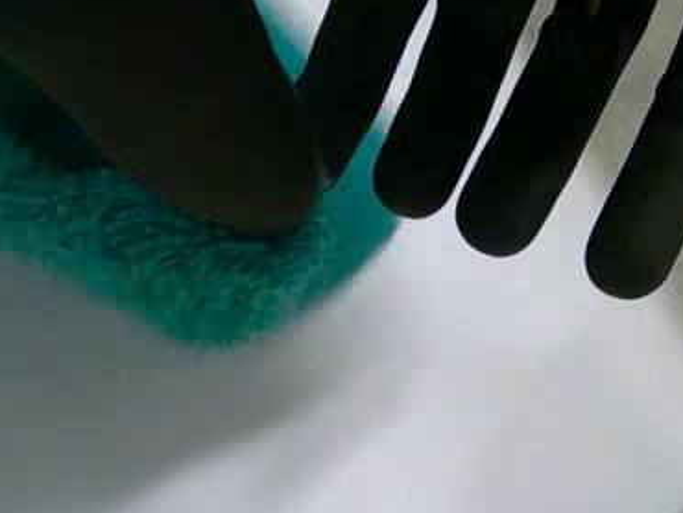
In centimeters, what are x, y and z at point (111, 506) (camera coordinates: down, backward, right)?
(5.6, -16.5, -5.1)

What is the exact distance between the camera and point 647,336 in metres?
0.53

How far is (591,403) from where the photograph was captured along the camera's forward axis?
1.268 ft

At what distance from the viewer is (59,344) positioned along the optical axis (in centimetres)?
17.6

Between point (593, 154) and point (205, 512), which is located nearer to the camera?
point (205, 512)

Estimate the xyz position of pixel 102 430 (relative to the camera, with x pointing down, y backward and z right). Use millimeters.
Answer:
(40, -172, -55)

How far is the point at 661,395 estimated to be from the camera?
0.49 m

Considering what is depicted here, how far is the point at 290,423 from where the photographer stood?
0.22 meters

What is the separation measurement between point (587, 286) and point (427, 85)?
375 mm

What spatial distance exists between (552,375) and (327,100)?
0.864ft

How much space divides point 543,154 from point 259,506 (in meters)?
0.12

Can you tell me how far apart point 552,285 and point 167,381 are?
0.30m

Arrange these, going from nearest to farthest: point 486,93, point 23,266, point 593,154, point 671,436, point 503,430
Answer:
point 486,93 < point 23,266 < point 503,430 < point 671,436 < point 593,154

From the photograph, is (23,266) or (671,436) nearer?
(23,266)

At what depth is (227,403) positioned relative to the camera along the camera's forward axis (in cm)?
20.3

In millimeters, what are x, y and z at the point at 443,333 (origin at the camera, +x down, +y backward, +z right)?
(32, -305, 44)

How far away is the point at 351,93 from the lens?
0.481 ft

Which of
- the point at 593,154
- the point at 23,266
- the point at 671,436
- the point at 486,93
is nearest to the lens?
the point at 486,93

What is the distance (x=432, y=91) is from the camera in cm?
14.2

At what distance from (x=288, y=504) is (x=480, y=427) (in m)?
0.12

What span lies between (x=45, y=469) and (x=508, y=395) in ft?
0.70

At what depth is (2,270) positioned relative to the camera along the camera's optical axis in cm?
17.5
